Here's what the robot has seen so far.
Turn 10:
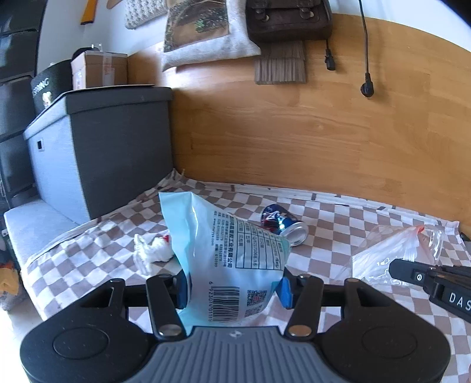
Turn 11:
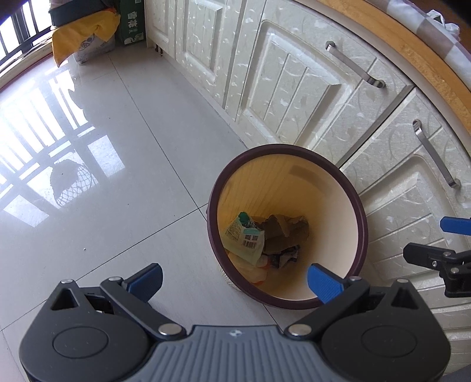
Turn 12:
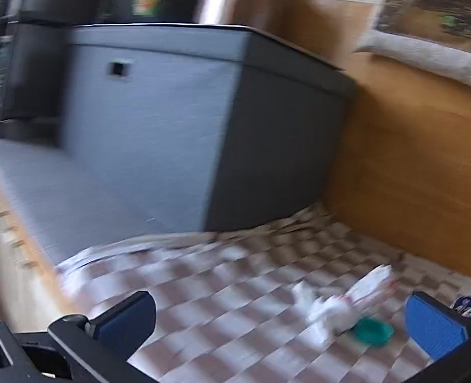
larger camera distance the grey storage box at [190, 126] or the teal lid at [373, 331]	the grey storage box
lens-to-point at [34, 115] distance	40.7 inches
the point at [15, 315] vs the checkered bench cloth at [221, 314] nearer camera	the checkered bench cloth at [221, 314]
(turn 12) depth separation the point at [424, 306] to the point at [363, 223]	27.1 inches
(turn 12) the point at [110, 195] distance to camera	30.4 inches
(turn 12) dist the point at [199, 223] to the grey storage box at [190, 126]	6.3 inches
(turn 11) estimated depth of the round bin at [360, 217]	12.2 inches
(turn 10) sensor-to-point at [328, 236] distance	17.4 inches
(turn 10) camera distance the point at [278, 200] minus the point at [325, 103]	5.0 inches
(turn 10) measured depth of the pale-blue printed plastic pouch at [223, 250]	4.9 inches
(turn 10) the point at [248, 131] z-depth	23.0 inches
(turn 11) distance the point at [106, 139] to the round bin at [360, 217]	28.2 inches
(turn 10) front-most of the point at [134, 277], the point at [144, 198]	the point at [134, 277]
